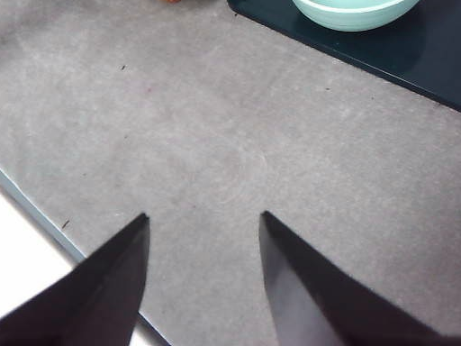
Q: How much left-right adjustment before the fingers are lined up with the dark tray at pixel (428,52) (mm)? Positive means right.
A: +172
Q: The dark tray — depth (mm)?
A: 313
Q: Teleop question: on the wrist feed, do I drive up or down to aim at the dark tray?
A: up
